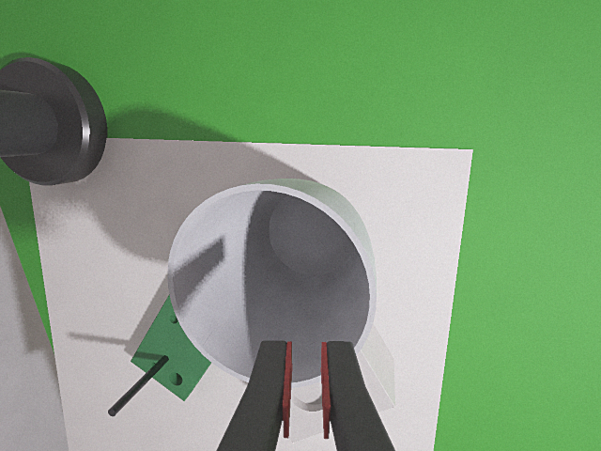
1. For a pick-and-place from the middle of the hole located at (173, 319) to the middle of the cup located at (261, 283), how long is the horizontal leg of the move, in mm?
128
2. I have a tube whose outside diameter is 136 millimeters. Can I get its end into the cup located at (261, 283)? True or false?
false
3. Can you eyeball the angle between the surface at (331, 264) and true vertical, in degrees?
90
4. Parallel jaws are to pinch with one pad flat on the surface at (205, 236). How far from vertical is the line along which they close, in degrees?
86
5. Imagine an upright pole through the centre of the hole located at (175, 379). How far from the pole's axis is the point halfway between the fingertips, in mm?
173
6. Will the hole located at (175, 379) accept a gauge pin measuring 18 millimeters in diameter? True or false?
false
